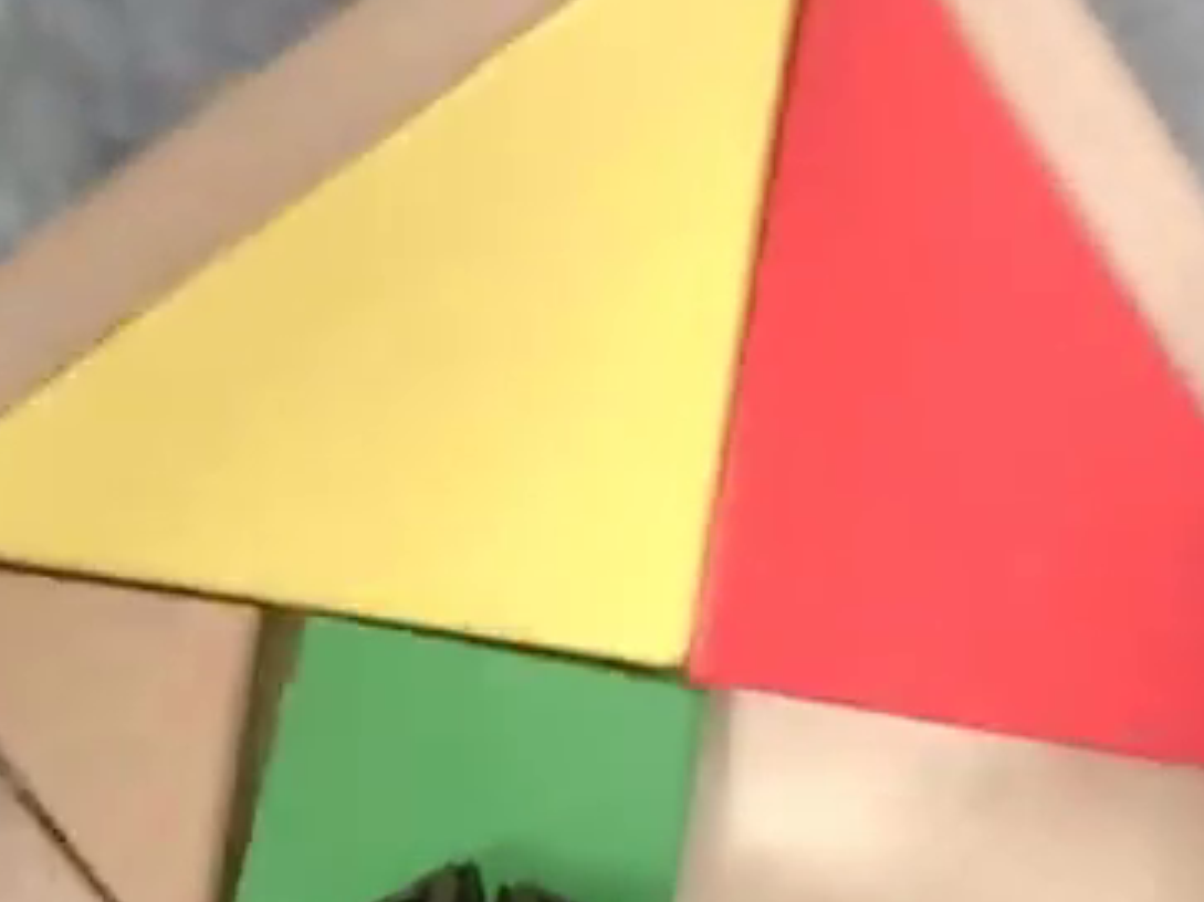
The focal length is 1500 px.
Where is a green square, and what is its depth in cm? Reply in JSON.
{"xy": [426, 751], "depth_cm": 13.1}
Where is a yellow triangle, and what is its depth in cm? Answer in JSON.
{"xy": [432, 402], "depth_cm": 12.7}
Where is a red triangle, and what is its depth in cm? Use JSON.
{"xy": [993, 525], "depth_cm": 13.2}
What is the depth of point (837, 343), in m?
0.129
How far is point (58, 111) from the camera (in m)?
0.132
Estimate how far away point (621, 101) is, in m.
0.126
